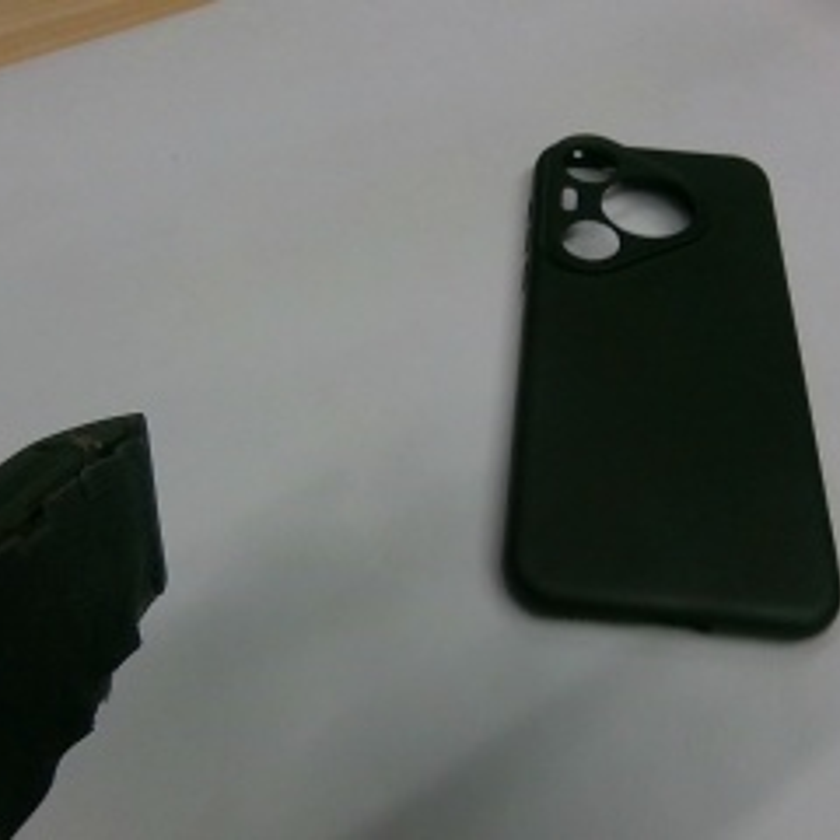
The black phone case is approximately 8 cm in width.
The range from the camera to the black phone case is 18 cm.
